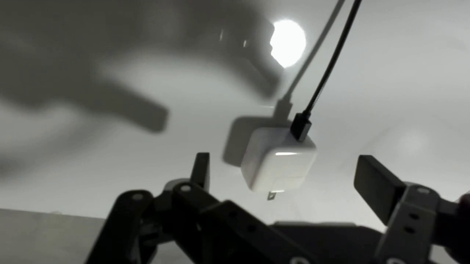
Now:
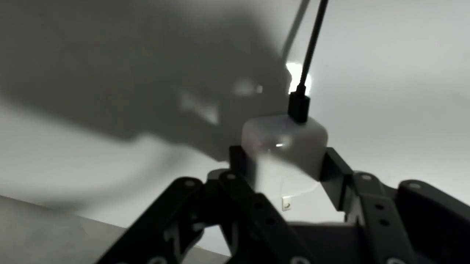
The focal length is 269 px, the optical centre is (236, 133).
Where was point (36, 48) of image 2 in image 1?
[99, 122]
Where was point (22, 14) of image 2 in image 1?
[89, 102]
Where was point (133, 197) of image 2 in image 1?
hidden
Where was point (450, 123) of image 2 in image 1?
[419, 121]
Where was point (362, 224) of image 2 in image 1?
on the gripper
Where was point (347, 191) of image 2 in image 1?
on the gripper
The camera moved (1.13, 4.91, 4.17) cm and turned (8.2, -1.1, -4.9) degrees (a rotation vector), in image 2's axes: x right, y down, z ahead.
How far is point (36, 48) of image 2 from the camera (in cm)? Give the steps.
In image 1: (99, 122)
Lens distortion: small
Corrected for the turn = (99, 122) rotated by (-8.2, 1.1, 4.9) degrees = (105, 149)
Parallax in y = 149 - 48 = 101 px
Pixels from centre = 149 - 133 = 16 px
Depth = (focal length * move down - pixels from centre * move ahead) / parallax = (269 * 4.91 - 16 * 4.17) / 101 = (1320.79 - 66.72) / 101 = 1254.07 / 101 = 12.4 cm
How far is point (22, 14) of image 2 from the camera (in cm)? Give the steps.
In image 1: (89, 102)
Lens distortion: small
Corrected for the turn = (89, 102) rotated by (-8.2, 1.1, 4.9) degrees = (98, 129)
Parallax in y = 129 - 14 = 115 px
Pixels from centre = 129 - 133 = -4 px
Depth = (focal length * move down - pixels from centre * move ahead) / parallax = (269 * 4.91 - (-4) * 4.17) / 115 = (1320.79 - (-16.68)) / 115 = 1337.47 / 115 = 11.6 cm
